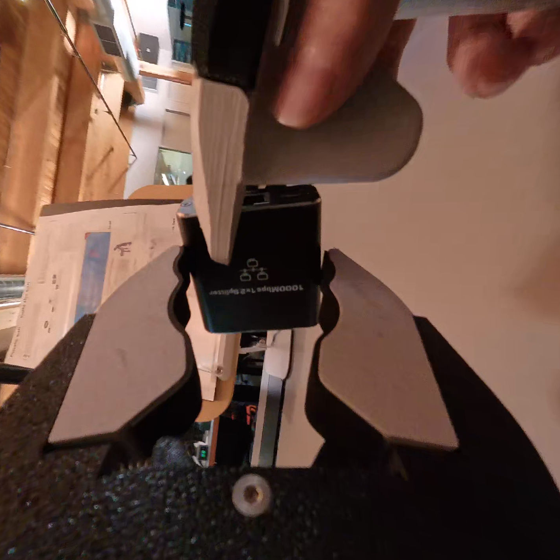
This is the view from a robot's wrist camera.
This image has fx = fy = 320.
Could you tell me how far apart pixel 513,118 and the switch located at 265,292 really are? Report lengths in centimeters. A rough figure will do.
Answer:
15 centimeters.
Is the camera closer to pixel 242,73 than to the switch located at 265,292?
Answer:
Yes.
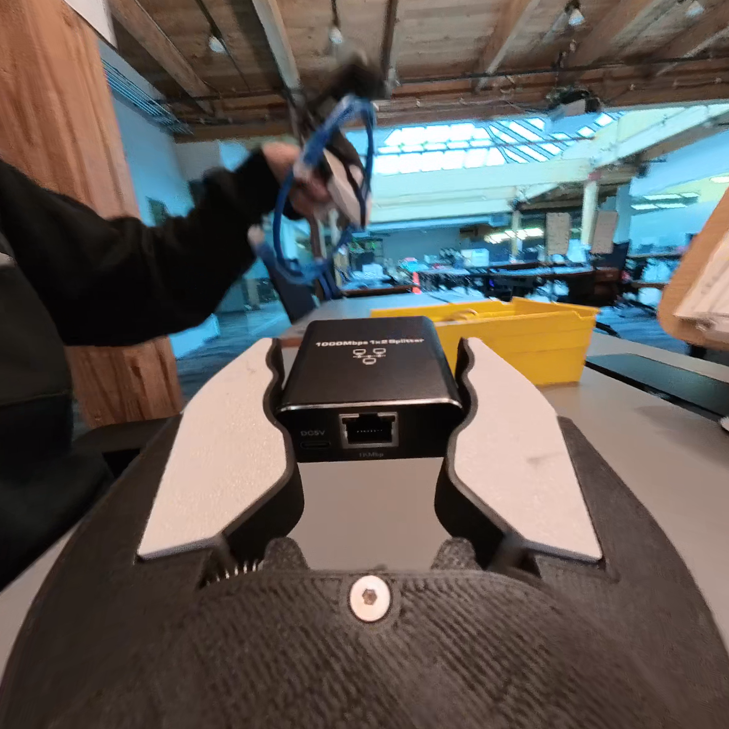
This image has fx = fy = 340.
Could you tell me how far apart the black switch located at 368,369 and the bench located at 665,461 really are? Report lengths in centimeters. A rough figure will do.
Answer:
32 centimeters.
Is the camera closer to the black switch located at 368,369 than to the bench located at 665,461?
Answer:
Yes.
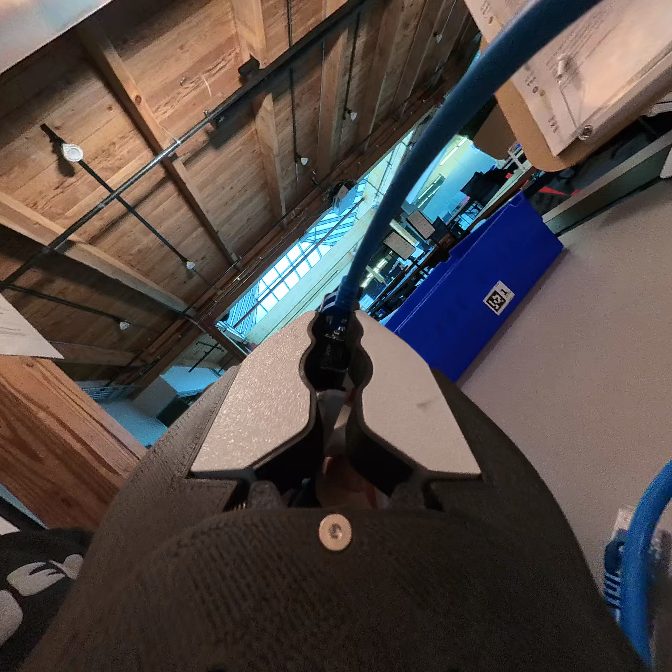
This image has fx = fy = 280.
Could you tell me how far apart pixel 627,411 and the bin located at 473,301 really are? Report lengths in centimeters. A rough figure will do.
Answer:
23 centimeters.
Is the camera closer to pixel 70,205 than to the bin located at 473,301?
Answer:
No.
